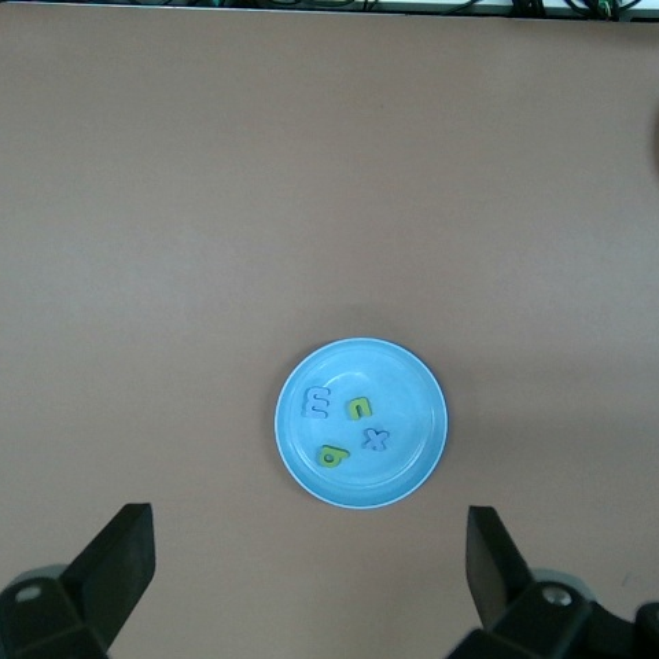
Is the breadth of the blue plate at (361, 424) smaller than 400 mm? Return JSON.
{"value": true}
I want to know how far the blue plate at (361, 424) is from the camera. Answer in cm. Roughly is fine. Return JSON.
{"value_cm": 63}
